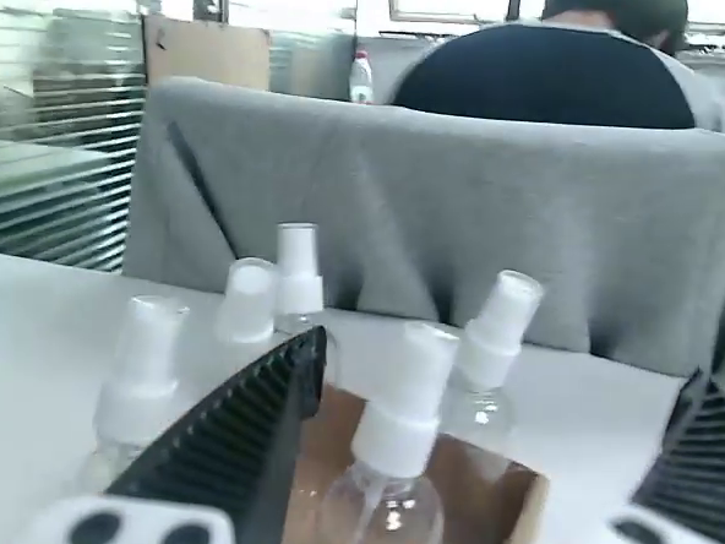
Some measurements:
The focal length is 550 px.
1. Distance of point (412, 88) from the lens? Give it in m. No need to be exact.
0.69
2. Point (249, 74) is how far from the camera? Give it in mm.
1230
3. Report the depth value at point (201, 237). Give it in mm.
535
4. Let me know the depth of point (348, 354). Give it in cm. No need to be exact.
47
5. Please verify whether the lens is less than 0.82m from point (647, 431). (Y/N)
Y
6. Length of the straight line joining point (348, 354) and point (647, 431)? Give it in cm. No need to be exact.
23
